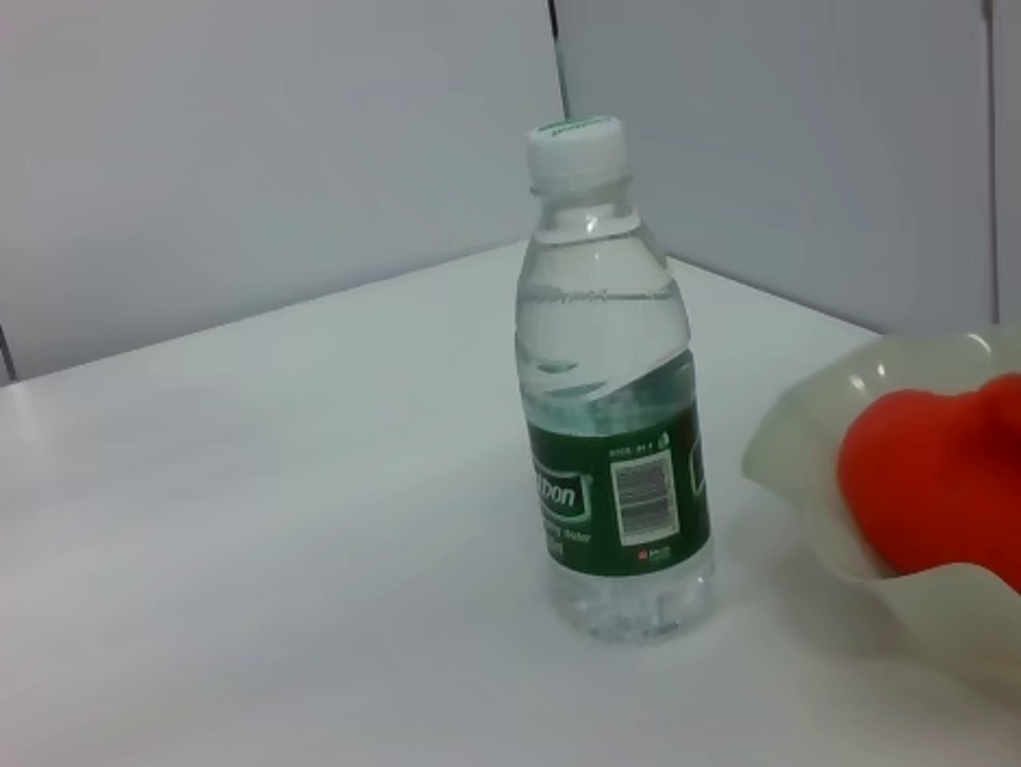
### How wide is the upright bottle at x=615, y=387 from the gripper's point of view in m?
My estimate is 0.059 m.

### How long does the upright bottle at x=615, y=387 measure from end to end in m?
close to 0.180 m

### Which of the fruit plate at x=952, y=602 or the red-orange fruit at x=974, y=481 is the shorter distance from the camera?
The fruit plate is the nearer one.

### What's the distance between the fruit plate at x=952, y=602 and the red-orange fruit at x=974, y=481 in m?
Looks like 0.072 m.

